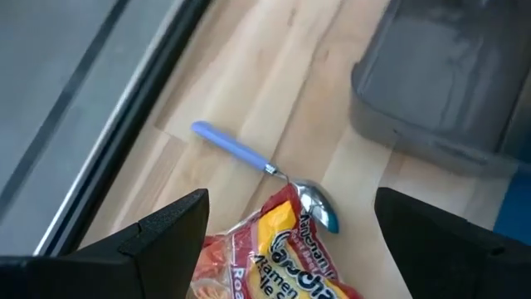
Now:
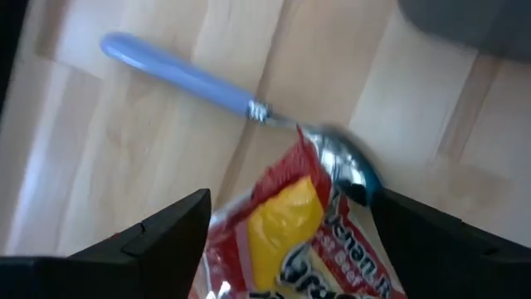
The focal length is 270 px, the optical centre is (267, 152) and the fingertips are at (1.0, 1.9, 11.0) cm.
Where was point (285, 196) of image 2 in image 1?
[277, 210]
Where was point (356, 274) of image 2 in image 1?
[315, 266]
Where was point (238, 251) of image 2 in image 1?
[251, 235]
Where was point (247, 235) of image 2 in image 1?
[257, 229]
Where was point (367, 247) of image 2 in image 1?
[325, 253]
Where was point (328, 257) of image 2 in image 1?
[300, 252]
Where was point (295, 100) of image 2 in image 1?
[292, 165]
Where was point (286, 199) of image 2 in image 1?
[277, 211]
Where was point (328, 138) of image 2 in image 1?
[308, 188]
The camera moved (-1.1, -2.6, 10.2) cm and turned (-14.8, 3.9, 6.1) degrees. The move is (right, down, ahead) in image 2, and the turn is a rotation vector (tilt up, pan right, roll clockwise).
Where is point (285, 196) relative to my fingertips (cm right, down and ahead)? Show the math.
Same point in image 1: (277, 210)
Lens distortion: small
Corrected for the turn = (277, 210) rotated by (14.8, -3.9, -6.1) degrees = (261, 139)
Disparity in y = 139 - 196 = -57 px
Pixels from centre = 139 - 152 = -13 px
Depth = (focal length * move down - pixels from centre * move ahead) / disparity = (270 * (-2.6) - (-13) * 10.2) / (-57) = (-702 - (-132.6)) / (-57) = -569.4 / (-57) = 10.0 cm
Right of the camera = (x - centre x) * depth / focal length = (285 - 267) * 10.0 / 270 = 0.7 cm
Down from the camera = (y - centre y) * depth / focal length = (196 - 152) * 10.0 / 270 = 1.6 cm
Offset = (right, down, depth) - fingertips = (0.7, 1.6, 10.0) - (1.0, 1.9, 11.0) = (-0.3, -0.3, -1.0) cm
If I closed now, would that point be between the fingertips? yes
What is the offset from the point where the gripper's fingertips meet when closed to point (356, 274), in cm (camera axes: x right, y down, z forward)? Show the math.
Same point in image 1: (315, 266)
Lens distortion: small
Corrected for the turn = (315, 266) rotated by (14.8, -3.9, -6.1) degrees = (301, 186)
Disparity in y = 186 - 274 = -88 px
Pixels from centre = 186 - 152 = 34 px
Depth = (focal length * move down - pixels from centre * move ahead) / disparity = (270 * (-2.6) - 34 * 10.2) / (-88) = (-702 - 346.8) / (-88) = -1048.8 / (-88) = 11.9 cm
Right of the camera = (x - centre x) * depth / focal length = (356 - 267) * 11.9 / 270 = 3.9 cm
Down from the camera = (y - centre y) * depth / focal length = (274 - 152) * 11.9 / 270 = 5.4 cm
Offset = (right, down, depth) - fingertips = (3.9, 5.4, 11.9) - (1.0, 1.9, 11.0) = (2.9, 3.5, 0.9) cm
If I closed now, would that point be between the fingertips? no
